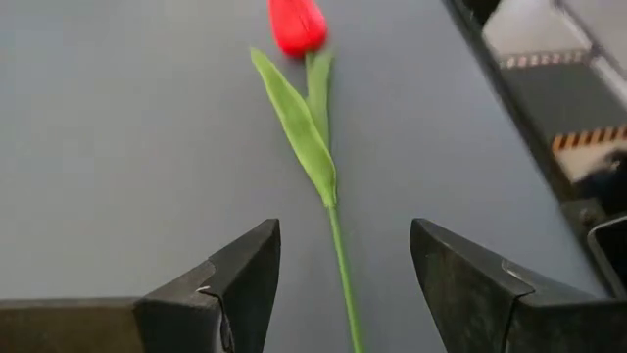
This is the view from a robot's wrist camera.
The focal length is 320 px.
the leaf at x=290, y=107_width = 0.7in
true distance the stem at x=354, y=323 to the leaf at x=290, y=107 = 4.5in
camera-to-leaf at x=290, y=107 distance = 7.0in
